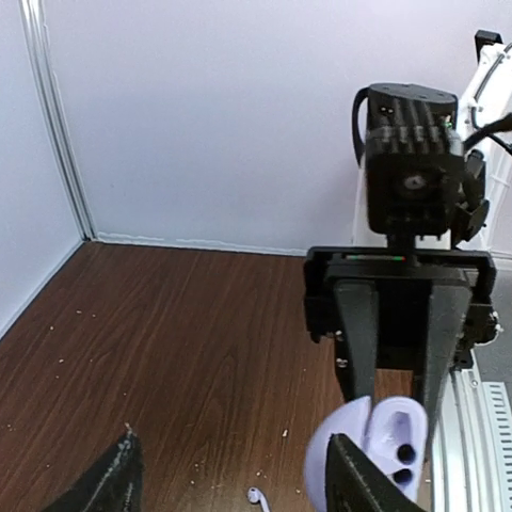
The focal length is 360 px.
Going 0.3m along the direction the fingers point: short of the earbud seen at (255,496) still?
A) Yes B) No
B
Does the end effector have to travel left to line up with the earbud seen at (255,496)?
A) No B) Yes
A
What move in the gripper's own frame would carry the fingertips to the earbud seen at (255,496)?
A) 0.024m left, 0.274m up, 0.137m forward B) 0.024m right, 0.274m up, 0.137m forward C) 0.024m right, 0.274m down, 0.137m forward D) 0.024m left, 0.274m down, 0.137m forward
C
